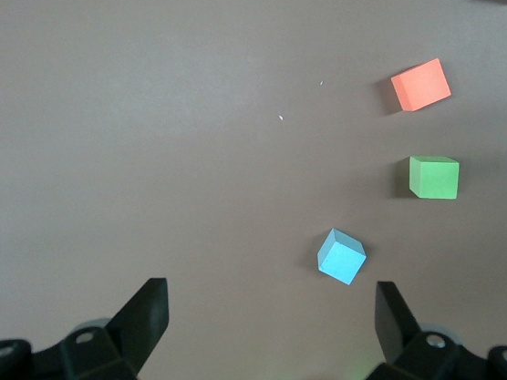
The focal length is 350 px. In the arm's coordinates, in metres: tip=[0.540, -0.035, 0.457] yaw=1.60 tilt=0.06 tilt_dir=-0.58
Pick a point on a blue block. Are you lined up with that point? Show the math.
Blue block: pixel (341, 254)
Where the gripper would land: (298, 163)
Offset right in the picture ≈ 0.070 m
Offset up in the picture ≈ -0.146 m
Picture right, in the arm's axes = (cos(yaw), sin(yaw)) = (cos(1.60), sin(1.60)) = (-0.029, 1.000)
Picture up, in the arm's axes = (-sin(yaw), cos(yaw)) = (-1.000, -0.029)
Move = offset right * picture right + offset up * picture up = 0.070 * (-0.029, 1.000) + (-0.146) * (-1.000, -0.029) = (0.144, 0.074) m
New position = tip + move = (0.540, -0.035) + (0.144, 0.074) = (0.684, 0.039) m
Length of the move = sqrt(0.144^2 + 0.074^2) = 0.162 m
Lined up (within 0.02 m)? 0.162 >= 0.02, so no
